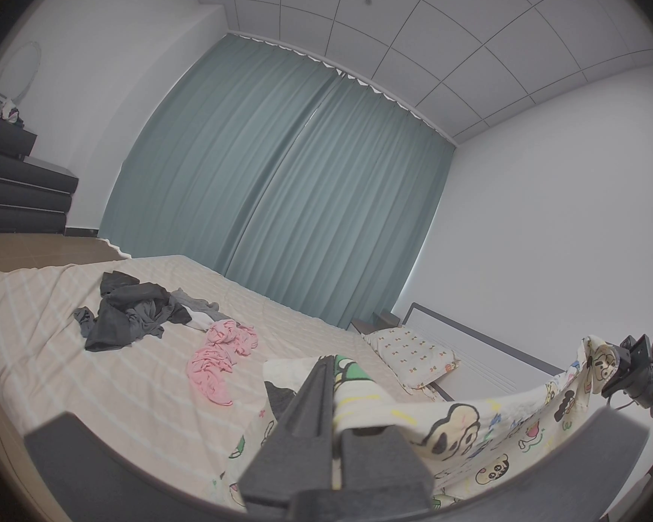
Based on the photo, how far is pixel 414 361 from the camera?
3.399 ft

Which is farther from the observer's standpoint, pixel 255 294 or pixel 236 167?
pixel 236 167

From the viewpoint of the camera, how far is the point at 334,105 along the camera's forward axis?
1.68 metres

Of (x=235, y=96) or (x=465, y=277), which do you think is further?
(x=235, y=96)

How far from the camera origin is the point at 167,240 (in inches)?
60.53

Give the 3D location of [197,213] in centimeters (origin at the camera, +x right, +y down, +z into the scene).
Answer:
(-118.0, -42.7, 156.9)

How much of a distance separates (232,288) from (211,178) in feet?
3.55

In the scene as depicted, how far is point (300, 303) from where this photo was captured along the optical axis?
177.7 cm

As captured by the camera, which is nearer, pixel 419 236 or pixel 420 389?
pixel 420 389

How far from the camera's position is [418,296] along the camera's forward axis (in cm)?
166.6

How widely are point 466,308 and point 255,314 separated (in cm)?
135.1

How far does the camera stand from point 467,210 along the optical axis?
1458 mm

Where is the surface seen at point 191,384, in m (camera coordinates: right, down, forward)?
(-0.359, 0.328, 0.401)

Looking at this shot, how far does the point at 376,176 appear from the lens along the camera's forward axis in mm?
1811

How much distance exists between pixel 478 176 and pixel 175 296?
235.3 centimetres

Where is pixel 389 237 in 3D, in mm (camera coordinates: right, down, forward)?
(634, -240, 1886)

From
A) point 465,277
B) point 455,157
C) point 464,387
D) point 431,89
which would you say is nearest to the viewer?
point 464,387

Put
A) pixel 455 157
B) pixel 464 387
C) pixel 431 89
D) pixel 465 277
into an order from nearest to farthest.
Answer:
pixel 464 387 < pixel 465 277 < pixel 431 89 < pixel 455 157

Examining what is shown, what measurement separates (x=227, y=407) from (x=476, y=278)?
1.51 m

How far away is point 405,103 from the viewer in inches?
69.30

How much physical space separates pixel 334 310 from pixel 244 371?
133.0 centimetres

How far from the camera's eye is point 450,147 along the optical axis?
1942 mm

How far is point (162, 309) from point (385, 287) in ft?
5.98
